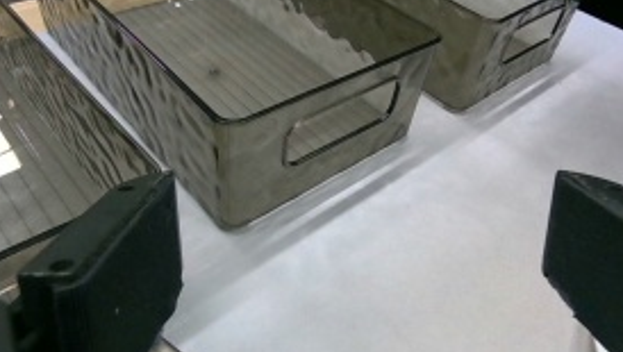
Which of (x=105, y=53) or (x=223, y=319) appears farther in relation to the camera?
(x=105, y=53)

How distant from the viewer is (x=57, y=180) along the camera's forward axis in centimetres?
27.3

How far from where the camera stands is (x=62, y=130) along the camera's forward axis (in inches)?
10.94

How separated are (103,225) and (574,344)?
0.24 meters

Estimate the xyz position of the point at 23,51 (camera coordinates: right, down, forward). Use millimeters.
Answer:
(-155, -68, 268)

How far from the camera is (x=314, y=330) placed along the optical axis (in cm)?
23.0

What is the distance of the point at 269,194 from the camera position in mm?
263

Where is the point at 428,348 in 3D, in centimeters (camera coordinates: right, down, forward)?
(5.4, 8.0, 22.9)

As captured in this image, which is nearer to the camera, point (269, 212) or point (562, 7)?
point (269, 212)

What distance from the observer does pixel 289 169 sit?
26.1cm

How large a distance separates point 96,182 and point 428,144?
208 millimetres

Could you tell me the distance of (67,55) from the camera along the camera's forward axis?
0.36 meters

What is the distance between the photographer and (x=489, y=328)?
0.785 feet

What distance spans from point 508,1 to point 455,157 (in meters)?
0.21

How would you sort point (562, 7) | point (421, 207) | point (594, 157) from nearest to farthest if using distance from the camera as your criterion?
1. point (421, 207)
2. point (594, 157)
3. point (562, 7)

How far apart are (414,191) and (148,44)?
0.761 ft

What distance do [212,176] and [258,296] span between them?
0.204 ft

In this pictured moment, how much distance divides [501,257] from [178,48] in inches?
10.79

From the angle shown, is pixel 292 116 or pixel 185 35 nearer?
pixel 292 116

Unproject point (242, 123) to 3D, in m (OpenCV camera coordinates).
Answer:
(-0.030, -0.023, 0.214)

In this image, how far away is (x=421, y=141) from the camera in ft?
1.10

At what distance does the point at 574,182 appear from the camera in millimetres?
88

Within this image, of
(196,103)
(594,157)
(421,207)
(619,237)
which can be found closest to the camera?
(619,237)
